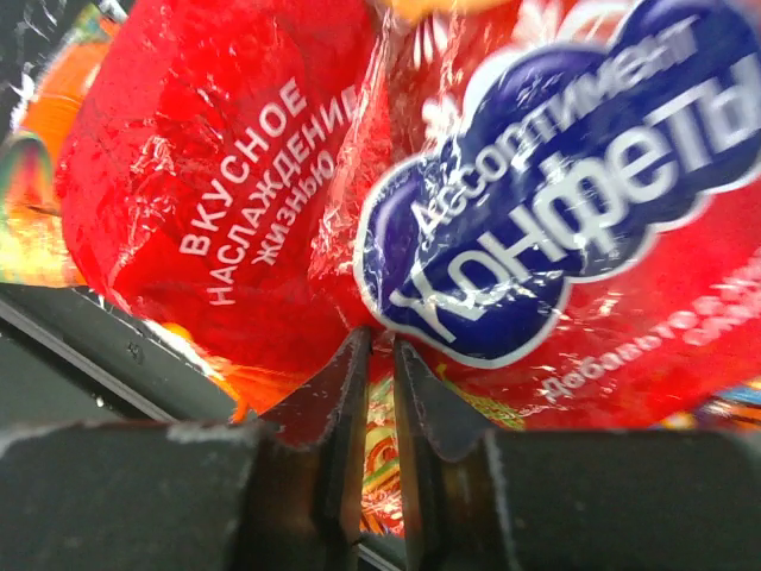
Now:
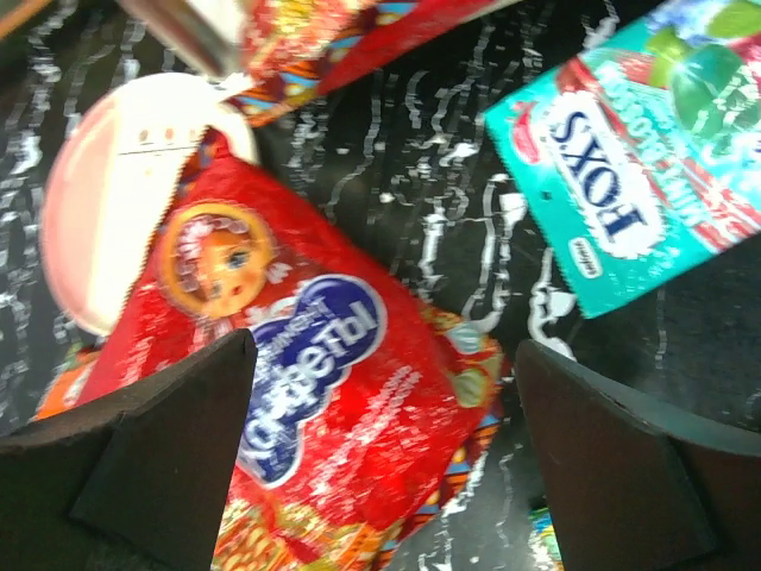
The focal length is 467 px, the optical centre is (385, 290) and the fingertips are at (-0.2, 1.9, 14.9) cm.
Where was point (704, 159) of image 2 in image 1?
out of view
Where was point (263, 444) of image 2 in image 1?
[474, 294]
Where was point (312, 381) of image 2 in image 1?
[621, 205]
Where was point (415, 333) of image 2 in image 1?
out of view
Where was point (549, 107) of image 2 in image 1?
out of view
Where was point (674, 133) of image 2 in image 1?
out of view
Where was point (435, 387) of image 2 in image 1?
out of view
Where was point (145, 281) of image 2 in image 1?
out of view
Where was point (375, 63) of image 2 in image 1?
out of view
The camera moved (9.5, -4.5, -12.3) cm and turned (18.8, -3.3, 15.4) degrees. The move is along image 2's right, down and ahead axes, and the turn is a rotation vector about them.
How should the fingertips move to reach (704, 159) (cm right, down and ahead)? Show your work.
In image 1: out of view, so can't triangulate
Depth by eye ~ 21.6 cm
Right of the camera ~ 15.0 cm
Down from the camera ~ -6.1 cm
From the fingertips = (right, down, depth) - fingertips = (15.0, -6.1, 21.6) - (-0.2, 1.9, 14.9) = (15.2, -8.0, 6.7) cm
Is that point where the fingertips would close? no
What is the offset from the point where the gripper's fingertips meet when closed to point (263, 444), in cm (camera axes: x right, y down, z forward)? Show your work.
In image 1: (474, 294)
Lens distortion: small
Without the rotation = (474, 294) rotated by (-18.8, 3.3, -15.4) degrees = (527, 423)
Parallax in x = 527 - 263 = 264 px
Pixels from centre = 527 - 385 = 142 px
Depth = (focal length * move right - pixels from centre * move ahead) / parallax = (467 * 9.5 - 142 * (-12.3)) / 264 = (4436.5 - (-1746.6)) / 264 = 6183.1 / 264 = 23.4 cm
Right of the camera = (x - centre x) * depth / focal length = (263 - 385) * 23.4 / 467 = -6.1 cm
Down from the camera = (y - centre y) * depth / focal length = (444 - 290) * 23.4 / 467 = 7.7 cm
From the fingertips = (right, down, depth) - fingertips = (-6.1, 7.7, 23.4) - (-0.2, 1.9, 14.9) = (-5.9, 5.8, 8.5) cm
Is that point where the fingertips would close? no
